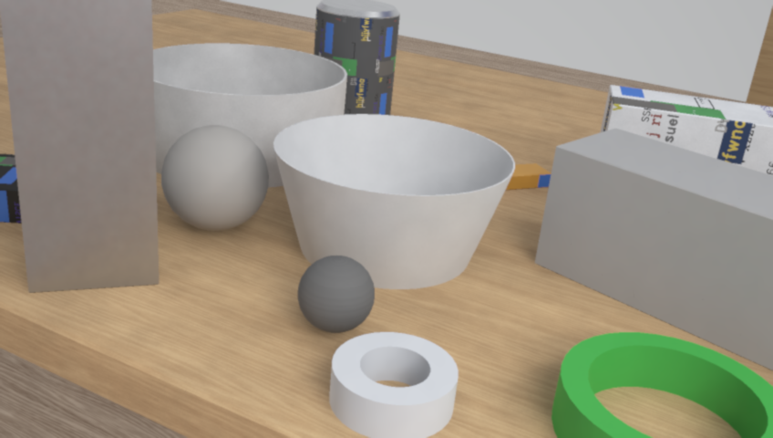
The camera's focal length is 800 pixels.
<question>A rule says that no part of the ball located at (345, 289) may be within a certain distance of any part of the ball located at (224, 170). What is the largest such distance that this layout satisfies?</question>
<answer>0.09 m</answer>
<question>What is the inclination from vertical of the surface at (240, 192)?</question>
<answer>2°</answer>
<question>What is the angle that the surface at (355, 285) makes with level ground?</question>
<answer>51°</answer>
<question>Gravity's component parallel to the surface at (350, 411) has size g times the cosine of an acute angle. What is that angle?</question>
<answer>0°</answer>
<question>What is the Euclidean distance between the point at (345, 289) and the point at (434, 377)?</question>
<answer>0.07 m</answer>
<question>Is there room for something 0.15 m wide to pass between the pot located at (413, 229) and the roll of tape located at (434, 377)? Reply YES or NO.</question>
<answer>NO</answer>
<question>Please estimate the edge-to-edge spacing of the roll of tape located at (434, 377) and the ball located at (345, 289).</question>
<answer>0.02 m</answer>
